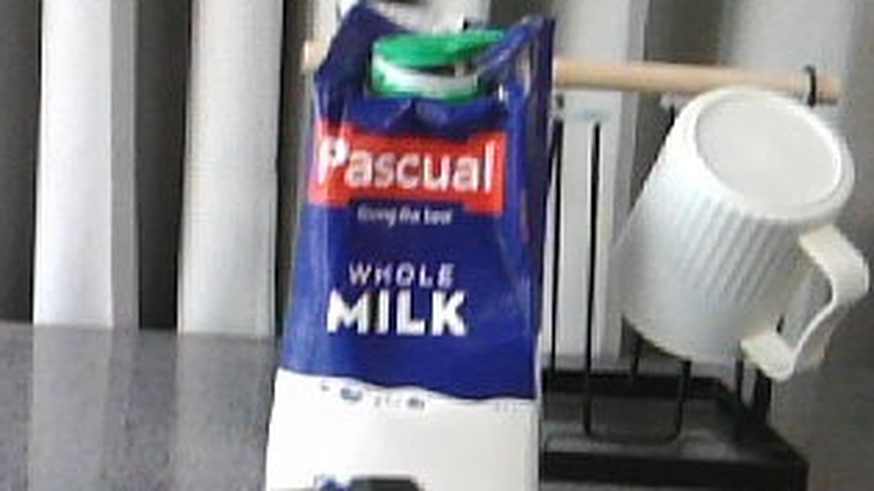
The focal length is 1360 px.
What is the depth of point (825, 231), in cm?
55.8
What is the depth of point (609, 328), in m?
0.739
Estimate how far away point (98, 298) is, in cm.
79.1
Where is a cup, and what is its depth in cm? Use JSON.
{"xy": [744, 192], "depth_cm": 55.7}
